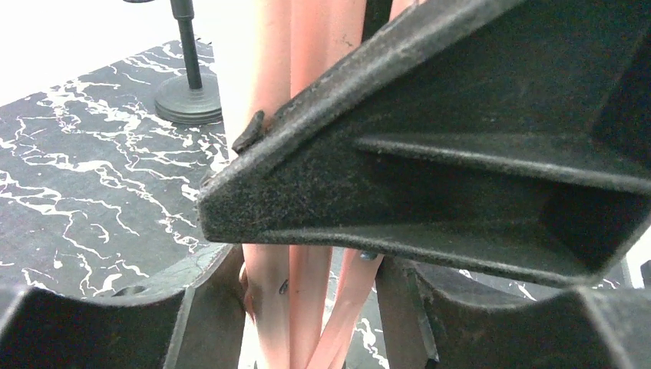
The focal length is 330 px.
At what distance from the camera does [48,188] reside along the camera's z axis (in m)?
0.320

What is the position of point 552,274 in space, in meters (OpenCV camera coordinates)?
(0.044, 0.016, 0.062)

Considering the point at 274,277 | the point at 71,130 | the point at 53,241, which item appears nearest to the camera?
the point at 274,277

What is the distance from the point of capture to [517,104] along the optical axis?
54 millimetres

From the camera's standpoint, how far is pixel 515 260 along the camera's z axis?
0.063 metres

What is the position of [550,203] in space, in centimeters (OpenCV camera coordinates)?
(4.6, 0.3, 6.6)

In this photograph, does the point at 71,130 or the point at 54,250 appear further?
the point at 71,130

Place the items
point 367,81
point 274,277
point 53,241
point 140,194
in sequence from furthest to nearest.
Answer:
point 140,194
point 53,241
point 274,277
point 367,81

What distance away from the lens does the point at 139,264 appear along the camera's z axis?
0.274 metres

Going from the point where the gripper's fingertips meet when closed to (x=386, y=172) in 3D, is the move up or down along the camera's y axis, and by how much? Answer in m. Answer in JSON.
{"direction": "up", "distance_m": 0.020}

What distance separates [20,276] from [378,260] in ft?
0.989

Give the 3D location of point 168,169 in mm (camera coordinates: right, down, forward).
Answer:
(-163, -20, 357)

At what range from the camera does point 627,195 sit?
0.185ft

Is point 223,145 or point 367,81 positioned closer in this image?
point 367,81

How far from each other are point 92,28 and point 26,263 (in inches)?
15.23

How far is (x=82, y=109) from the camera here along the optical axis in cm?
41.5

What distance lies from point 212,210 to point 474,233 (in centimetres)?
5.1

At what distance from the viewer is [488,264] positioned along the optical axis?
0.063 meters

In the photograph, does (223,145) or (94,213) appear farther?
(223,145)

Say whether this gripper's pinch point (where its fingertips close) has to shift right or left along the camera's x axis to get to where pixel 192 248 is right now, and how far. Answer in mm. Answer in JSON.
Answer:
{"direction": "left", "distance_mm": 109}

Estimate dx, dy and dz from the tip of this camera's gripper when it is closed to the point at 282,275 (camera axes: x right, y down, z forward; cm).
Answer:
(-0.7, 0.5, -6.5)

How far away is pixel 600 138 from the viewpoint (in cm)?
5.7

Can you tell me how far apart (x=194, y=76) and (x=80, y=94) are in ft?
0.519

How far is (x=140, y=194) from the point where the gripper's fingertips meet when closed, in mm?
250

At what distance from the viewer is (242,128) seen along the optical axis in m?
0.065

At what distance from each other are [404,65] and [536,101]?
2.5 cm

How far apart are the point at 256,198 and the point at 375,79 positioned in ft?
0.095
